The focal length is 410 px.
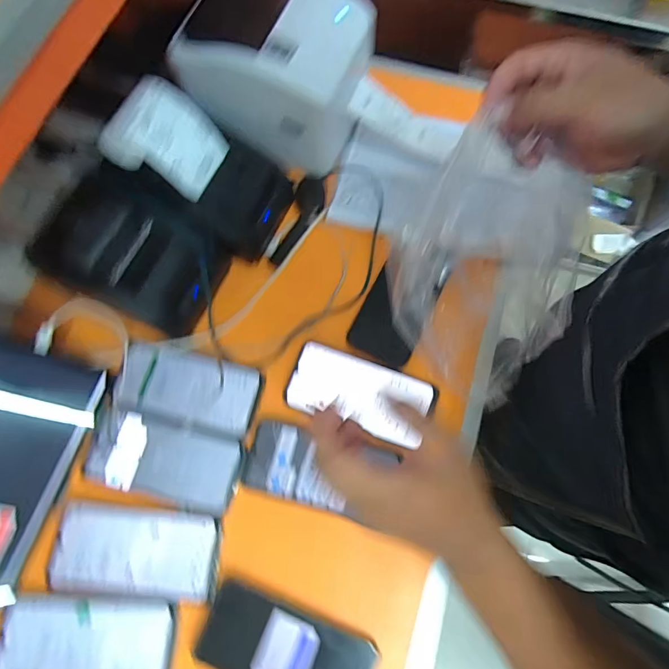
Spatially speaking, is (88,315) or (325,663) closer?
(325,663)

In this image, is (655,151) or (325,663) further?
(325,663)

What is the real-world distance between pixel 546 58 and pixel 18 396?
22.53 inches

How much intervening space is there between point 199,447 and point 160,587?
14.0cm

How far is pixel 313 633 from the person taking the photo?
1.334 ft

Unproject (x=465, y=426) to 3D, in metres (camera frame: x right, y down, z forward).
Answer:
(0.146, 0.103, 0.458)

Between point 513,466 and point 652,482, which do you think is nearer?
point 652,482

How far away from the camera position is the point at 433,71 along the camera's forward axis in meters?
0.644

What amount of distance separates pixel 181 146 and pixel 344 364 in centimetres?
31.2

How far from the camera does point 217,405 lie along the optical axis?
0.478 m

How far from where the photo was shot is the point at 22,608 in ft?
1.353

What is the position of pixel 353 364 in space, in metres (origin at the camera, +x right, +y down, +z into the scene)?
(0.023, 0.035, 0.491)

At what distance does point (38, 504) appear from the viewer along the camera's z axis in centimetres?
43.5

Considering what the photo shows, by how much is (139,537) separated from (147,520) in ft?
0.058

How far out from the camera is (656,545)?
0.293 meters

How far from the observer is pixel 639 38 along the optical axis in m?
0.745

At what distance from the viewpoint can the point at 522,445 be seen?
49.4cm

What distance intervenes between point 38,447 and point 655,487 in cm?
56.1

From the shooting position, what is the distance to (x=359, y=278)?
52.6 cm

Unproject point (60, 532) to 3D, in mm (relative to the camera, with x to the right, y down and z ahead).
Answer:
(-289, 209, 434)

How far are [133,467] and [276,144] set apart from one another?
0.424 metres

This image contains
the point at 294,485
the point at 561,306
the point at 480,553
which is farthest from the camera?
the point at 294,485

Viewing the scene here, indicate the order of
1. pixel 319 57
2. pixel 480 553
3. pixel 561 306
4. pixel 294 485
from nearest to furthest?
1. pixel 480 553
2. pixel 561 306
3. pixel 294 485
4. pixel 319 57
